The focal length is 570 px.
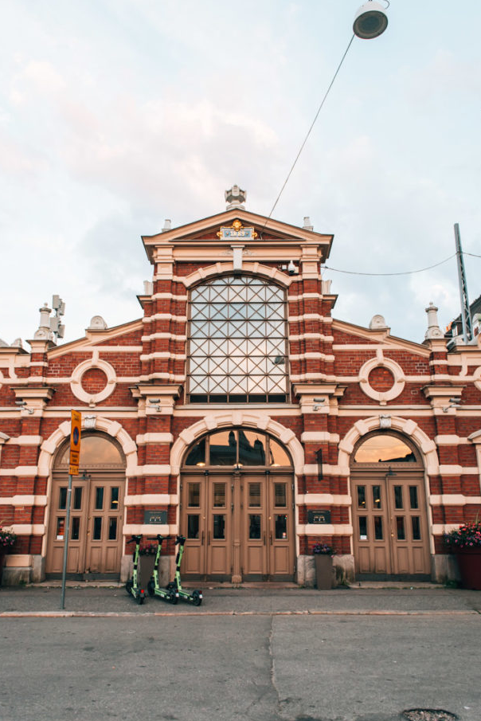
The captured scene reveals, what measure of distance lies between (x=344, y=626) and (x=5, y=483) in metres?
9.44

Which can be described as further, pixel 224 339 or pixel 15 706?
pixel 224 339

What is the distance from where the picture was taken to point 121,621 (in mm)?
10383

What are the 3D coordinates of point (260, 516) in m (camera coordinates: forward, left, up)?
(14.45, -0.52, -3.98)

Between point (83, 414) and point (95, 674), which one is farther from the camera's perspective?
point (83, 414)

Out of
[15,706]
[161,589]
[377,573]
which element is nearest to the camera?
[15,706]

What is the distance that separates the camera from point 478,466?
578 inches

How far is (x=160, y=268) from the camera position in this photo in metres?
16.0

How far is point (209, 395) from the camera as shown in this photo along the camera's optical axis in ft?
50.1

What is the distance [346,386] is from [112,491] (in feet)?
21.9

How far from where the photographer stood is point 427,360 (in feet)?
50.8

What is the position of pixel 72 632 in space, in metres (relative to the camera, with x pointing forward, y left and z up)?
(9.29, 2.76, -4.48)

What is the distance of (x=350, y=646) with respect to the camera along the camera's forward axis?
839 centimetres

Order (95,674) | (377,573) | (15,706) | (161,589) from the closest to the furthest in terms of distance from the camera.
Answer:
(15,706), (95,674), (161,589), (377,573)

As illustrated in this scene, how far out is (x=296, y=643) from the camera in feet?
28.2

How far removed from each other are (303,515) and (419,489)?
10.4 ft

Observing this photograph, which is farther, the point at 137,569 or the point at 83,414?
the point at 83,414

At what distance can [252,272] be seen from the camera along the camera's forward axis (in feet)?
53.0

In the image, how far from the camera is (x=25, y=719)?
5378mm

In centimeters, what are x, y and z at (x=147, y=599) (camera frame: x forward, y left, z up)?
(1226, 201, -518)

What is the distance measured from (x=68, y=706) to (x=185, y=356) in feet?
34.2

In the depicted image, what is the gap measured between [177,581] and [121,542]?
312cm

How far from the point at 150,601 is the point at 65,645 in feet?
12.8
